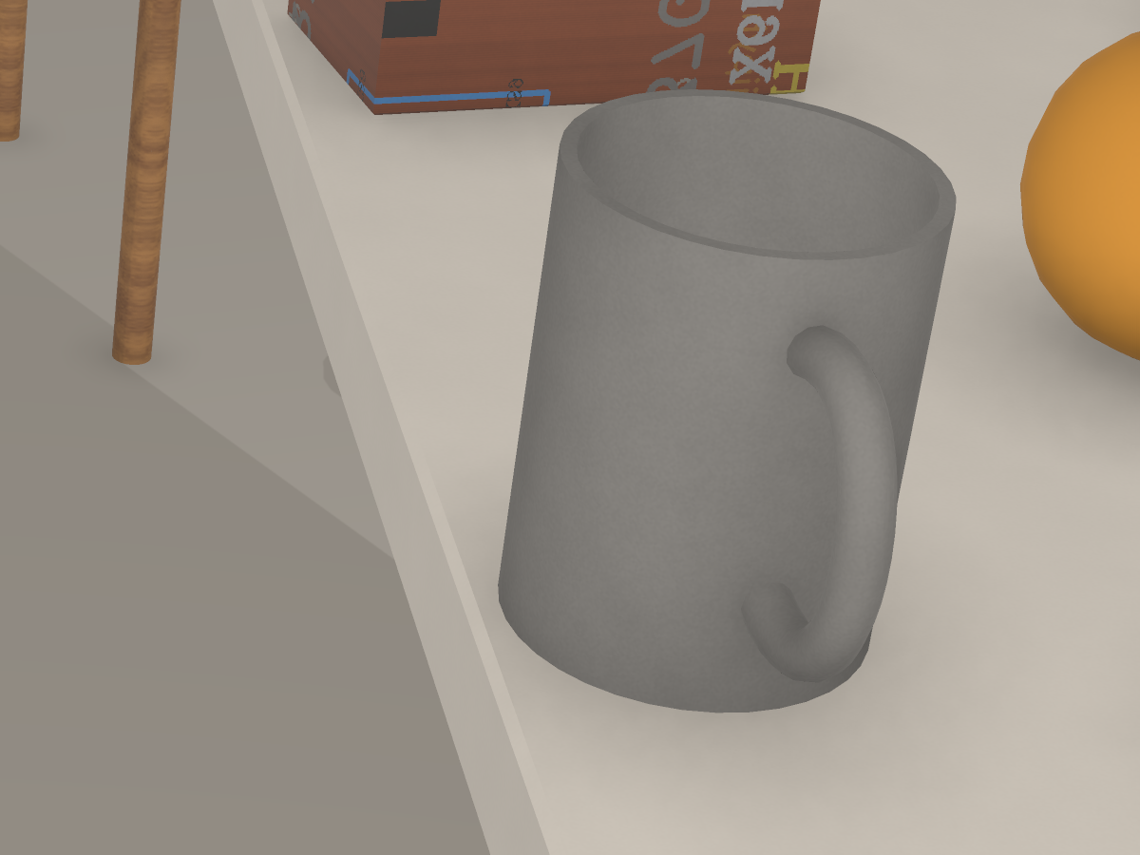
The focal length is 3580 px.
- I want to know how far the mug @ (x=720, y=396) is from the camera.
A. 0.615 m
B. 0.291 m
- A
- Need to know the nearer one: pixel (x=41, y=75) or pixel (x=882, y=552).
A. pixel (x=41, y=75)
B. pixel (x=882, y=552)
- B
- Report the point-to-point distance between pixel (x=517, y=525) and the mug @ (x=720, y=396).
A. 0.117 m
B. 0.059 m
C. 0.030 m
- B
- Does pixel (x=953, y=253) or pixel (x=517, y=525) sit farther from the camera?
A. pixel (x=517, y=525)
B. pixel (x=953, y=253)
- B
- what depth is pixel (x=215, y=15) at
A. 1.699 m
B. 0.922 m
C. 3.131 m
D. 5.770 m
- C
